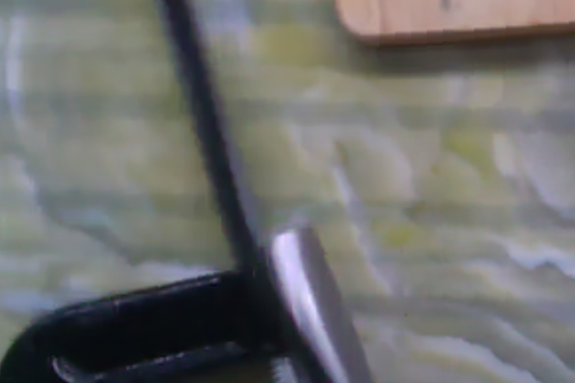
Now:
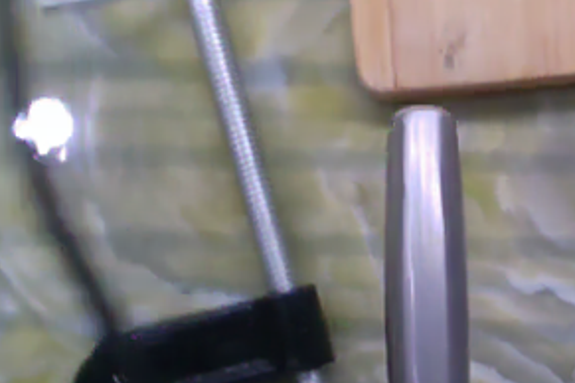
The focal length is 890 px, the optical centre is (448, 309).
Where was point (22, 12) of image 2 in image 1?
out of view
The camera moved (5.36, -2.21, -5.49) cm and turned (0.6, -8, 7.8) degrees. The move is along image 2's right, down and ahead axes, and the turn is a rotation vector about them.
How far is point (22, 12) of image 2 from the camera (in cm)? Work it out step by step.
Same point in image 1: out of view, so can't triangulate
Depth ≈ 43.1 cm
